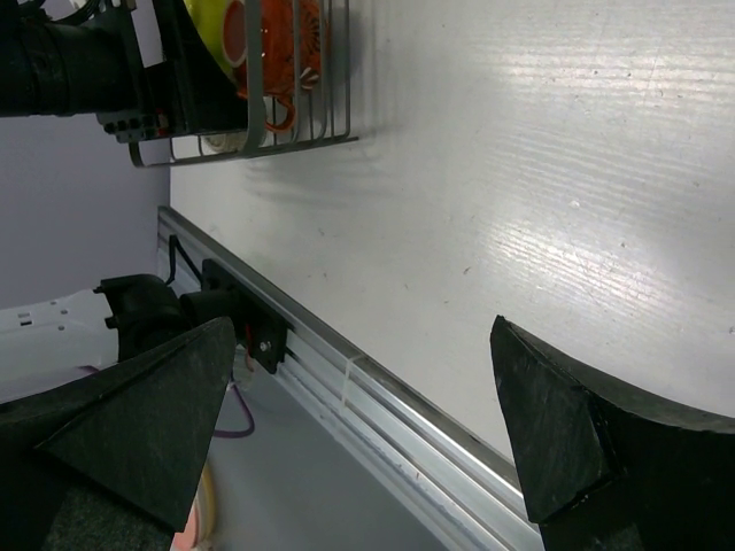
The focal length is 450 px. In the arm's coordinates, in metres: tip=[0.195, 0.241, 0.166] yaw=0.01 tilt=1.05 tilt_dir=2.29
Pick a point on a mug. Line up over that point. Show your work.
Mug: at (277, 25)
Where the gripper would land: (578, 277)
Offset right in the image ≈ -0.189 m
Offset up in the image ≈ 0.165 m
Image right, in the arm's axes = (cos(yaw), sin(yaw)) = (cos(0.01), sin(0.01)) = (1.000, 0.010)
Image up, in the arm's axes = (-sin(yaw), cos(yaw)) = (-0.010, 1.000)
Move = offset right · image right + offset up · image up = -0.189 · (1.000, 0.010) + 0.165 · (-0.010, 1.000) = (-0.191, 0.163) m
New position = tip + move = (0.195, 0.241) + (-0.191, 0.163) = (0.004, 0.404) m
Distance to move = √((-0.191)² + 0.163²) = 0.251 m
Lined up before the move (within 0.02 m)? 0.251 ≥ 0.02, so no
